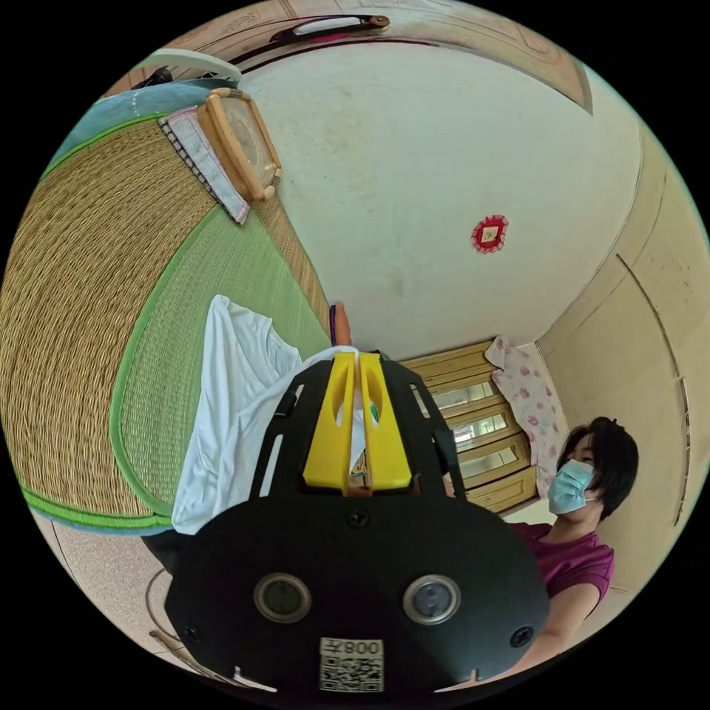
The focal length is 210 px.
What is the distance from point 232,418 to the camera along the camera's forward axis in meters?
0.349

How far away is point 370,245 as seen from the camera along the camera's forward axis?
4.041 feet

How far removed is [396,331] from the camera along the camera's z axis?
218.6cm

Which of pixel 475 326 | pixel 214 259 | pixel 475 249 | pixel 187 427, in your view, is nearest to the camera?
pixel 187 427

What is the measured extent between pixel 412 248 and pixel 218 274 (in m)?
1.245

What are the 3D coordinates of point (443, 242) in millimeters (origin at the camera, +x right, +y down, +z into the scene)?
(601, -803, 1239)

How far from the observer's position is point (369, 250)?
126.5cm

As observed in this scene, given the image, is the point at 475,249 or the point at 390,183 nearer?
the point at 390,183

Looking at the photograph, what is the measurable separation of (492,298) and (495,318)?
458 millimetres

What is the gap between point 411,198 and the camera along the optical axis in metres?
0.950

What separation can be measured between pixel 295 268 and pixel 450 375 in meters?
2.278

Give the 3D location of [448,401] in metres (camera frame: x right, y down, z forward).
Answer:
(1.164, 0.536, 2.457)

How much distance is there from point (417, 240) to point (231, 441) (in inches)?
56.85

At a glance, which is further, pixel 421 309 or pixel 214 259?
pixel 421 309

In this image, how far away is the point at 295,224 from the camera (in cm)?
102.8

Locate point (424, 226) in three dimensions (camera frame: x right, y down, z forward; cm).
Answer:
(42.7, -83.7, 112.3)

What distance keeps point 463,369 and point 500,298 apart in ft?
3.442

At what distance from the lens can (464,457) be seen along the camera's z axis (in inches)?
83.33

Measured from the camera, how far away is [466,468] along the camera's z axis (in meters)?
2.076

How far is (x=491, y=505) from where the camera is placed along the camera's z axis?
173.5 centimetres

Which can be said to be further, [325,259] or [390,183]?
[325,259]

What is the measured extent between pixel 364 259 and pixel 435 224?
538mm

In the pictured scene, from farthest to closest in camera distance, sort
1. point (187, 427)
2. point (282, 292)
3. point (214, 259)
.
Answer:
point (282, 292) → point (214, 259) → point (187, 427)
